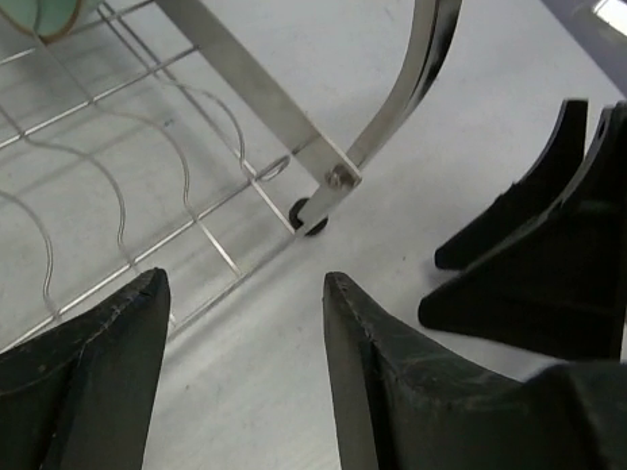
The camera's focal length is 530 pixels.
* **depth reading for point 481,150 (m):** 0.418
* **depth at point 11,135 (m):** 0.280
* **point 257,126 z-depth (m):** 0.346
